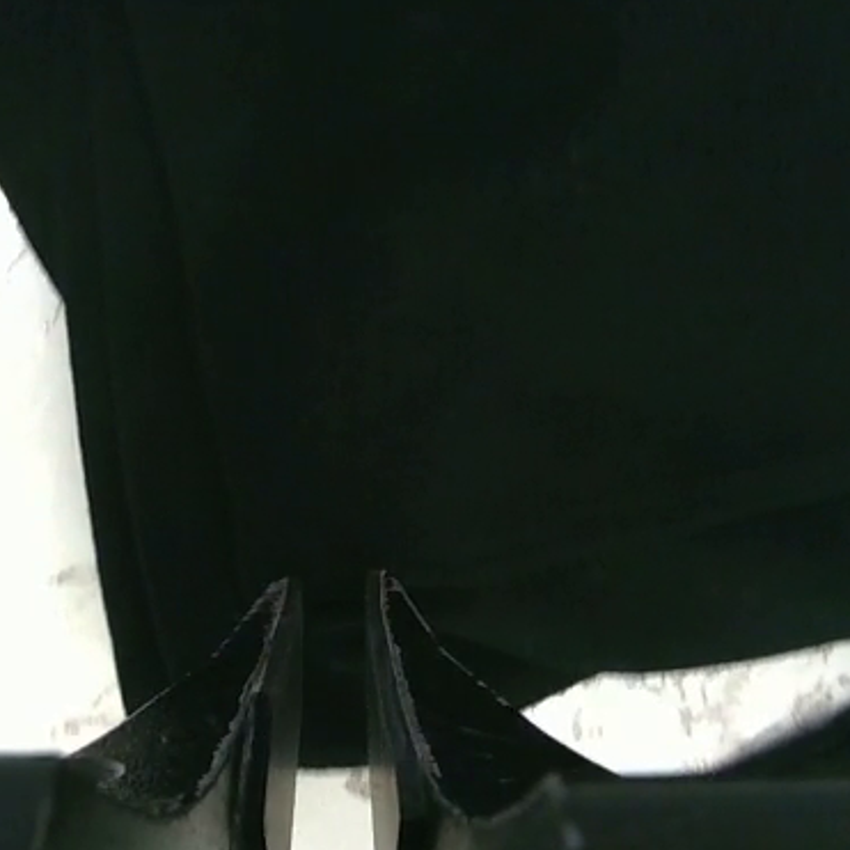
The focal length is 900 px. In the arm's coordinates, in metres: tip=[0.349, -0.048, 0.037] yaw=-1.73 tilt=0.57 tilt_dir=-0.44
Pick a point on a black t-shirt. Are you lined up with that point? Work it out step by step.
Black t-shirt: pixel (557, 282)
Going straight down, the gripper lands at: (309, 549)
Offset right in the image: about 0.046 m
Offset up in the image: about 0.049 m
Image right, in the arm's axes = (cos(yaw), sin(yaw)) = (cos(-1.73), sin(-1.73)) = (-0.159, -0.987)
Image up, in the arm's axes = (-sin(yaw), cos(yaw)) = (0.987, -0.159)
Move = offset right * image right + offset up * image up = 0.046 * (-0.159, -0.987) + 0.049 * (0.987, -0.159) = (0.041, -0.053) m
Target = tip + move = (0.349, -0.048) + (0.041, -0.053) = (0.390, -0.101) m
Distance to move = sqrt(0.041^2 + (-0.053)^2) = 0.067 m
Lined up (within 0.02 m)? 0.067 >= 0.02, so no
